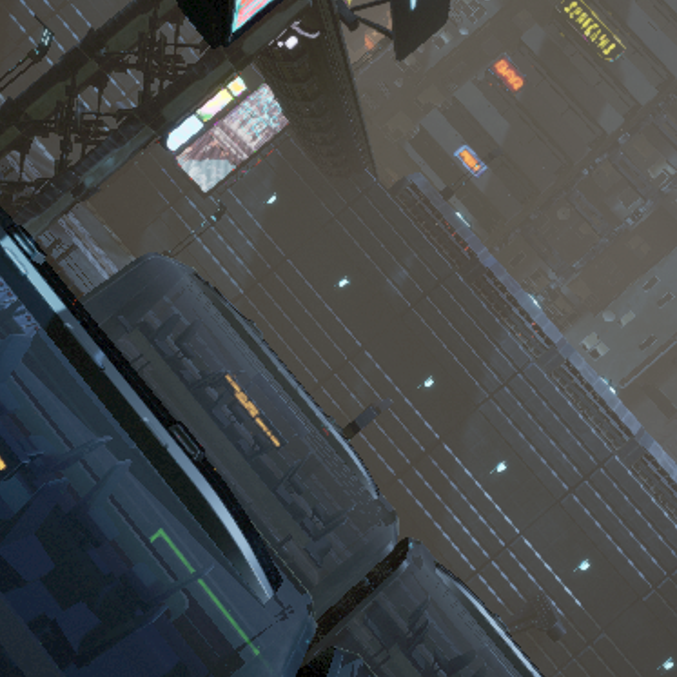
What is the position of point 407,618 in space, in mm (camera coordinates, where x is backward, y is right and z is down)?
(-13437, 1675, 6511)

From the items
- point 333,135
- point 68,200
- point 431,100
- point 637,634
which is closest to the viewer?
point 68,200

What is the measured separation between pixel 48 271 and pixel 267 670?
4852 mm

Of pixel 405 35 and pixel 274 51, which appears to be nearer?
pixel 405 35

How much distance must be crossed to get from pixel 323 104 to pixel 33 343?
14411mm

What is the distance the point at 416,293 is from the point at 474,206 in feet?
42.4

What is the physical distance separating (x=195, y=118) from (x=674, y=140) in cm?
3386

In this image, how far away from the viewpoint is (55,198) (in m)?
17.5

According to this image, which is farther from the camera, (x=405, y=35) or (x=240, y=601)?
(x=405, y=35)

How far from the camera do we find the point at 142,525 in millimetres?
12032

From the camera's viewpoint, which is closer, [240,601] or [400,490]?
[240,601]

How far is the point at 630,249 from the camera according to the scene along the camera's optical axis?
1713 inches

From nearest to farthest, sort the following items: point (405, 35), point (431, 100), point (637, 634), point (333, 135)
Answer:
point (405, 35) → point (333, 135) → point (637, 634) → point (431, 100)

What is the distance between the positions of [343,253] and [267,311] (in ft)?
15.9

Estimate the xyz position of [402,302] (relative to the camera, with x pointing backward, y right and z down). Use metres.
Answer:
(-28.92, 3.33, -1.84)

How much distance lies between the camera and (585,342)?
39334 millimetres

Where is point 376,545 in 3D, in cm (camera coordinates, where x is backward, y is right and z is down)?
(-1256, 89, 447)

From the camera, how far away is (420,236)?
29.0 m

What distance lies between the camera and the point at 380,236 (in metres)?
29.3

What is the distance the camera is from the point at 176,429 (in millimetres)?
6344

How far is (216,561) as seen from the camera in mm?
11766

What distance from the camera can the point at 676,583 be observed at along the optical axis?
2619 cm

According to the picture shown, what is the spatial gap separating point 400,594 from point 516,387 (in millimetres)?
11123
